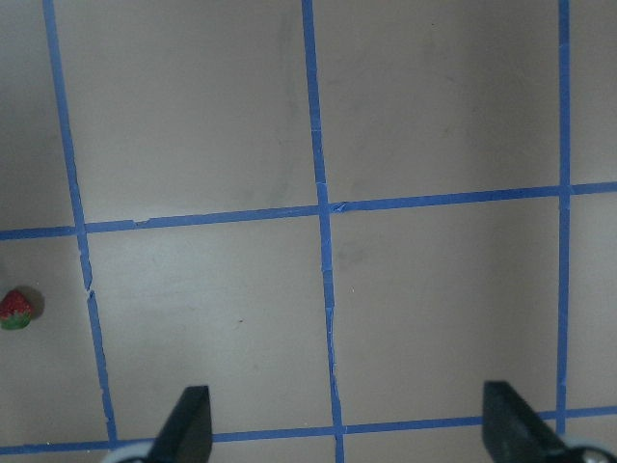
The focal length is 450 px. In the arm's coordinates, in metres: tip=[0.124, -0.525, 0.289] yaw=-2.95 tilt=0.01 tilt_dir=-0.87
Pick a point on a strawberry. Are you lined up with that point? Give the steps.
Strawberry: at (15, 309)
Going straight down, the gripper lands at: (327, 263)
Gap right in the image ≈ -0.307 m
Gap up in the image ≈ -0.035 m
Image right, in the arm's axes = (cos(yaw), sin(yaw)) = (cos(-2.95), sin(-2.95)) = (-0.982, -0.190)
Image up, in the arm's axes = (-sin(yaw), cos(yaw)) = (0.190, -0.982)
Move = gap right × image right + gap up × image up = -0.307 × (-0.982, -0.190) + (-0.035) × (0.190, -0.982) = (0.295, 0.093) m
Goal = tip + move = (0.124, -0.525) + (0.295, 0.093) = (0.419, -0.432) m
Length of the move = √(0.295² + 0.093²) = 0.309 m
Lined up (within 0.02 m)? 0.309 ≥ 0.02, so no
